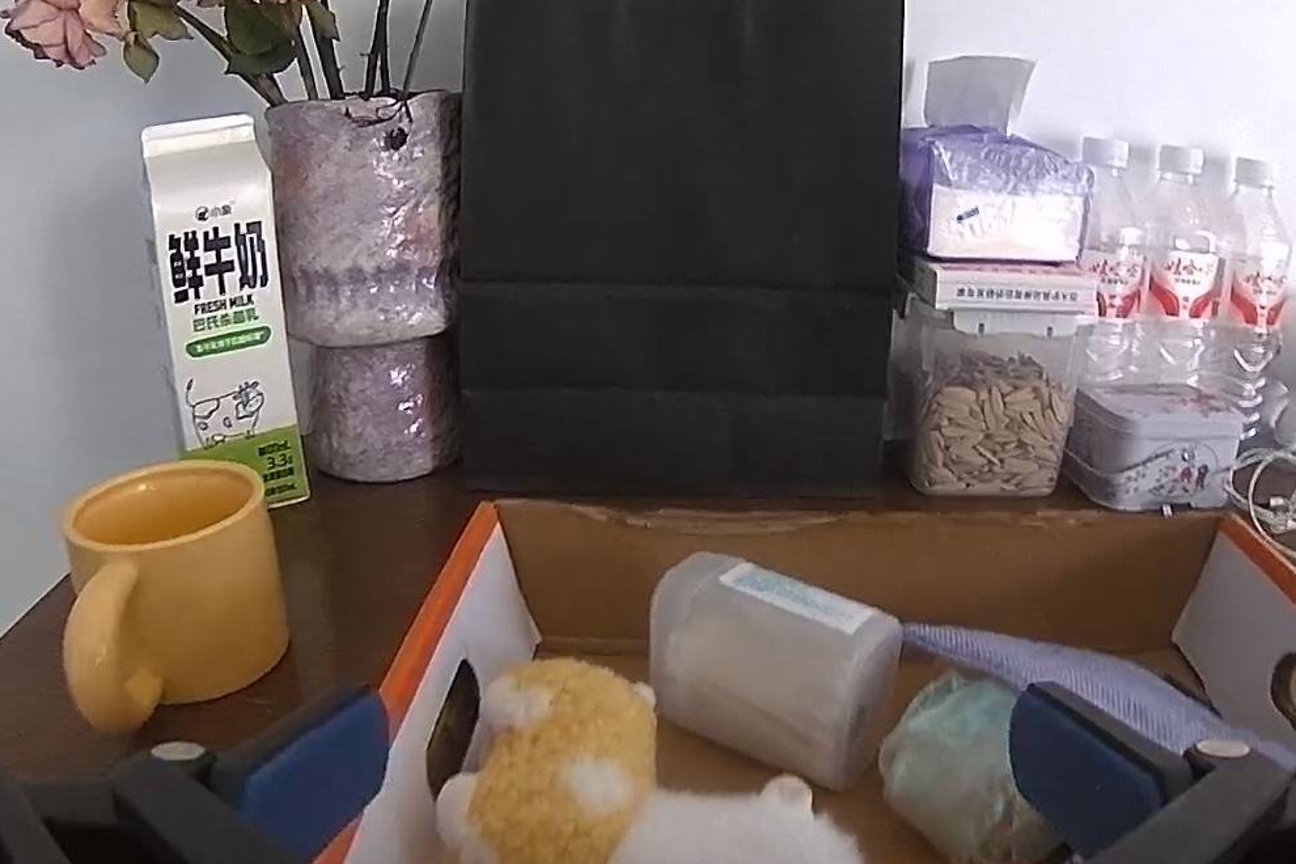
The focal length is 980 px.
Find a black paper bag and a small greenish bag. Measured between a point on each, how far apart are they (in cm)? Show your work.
Black paper bag: pixel (682, 220), depth ≈ 54.5 cm
Small greenish bag: pixel (957, 776), depth ≈ 28.0 cm
Difference across the image ≈ 24.6 cm
Depth difference = 54.5 - 28.0 = 26.5 cm
Distance = √(difference across the image² + depth difference²) = √(24.6² + 26.5²) = 36.2 cm
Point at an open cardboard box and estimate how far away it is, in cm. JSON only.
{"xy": [1219, 613], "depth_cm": 38.3}
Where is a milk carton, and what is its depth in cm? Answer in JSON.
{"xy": [224, 312], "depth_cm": 50.3}
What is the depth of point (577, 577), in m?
0.41
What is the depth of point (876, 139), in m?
0.52
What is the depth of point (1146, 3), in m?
0.59
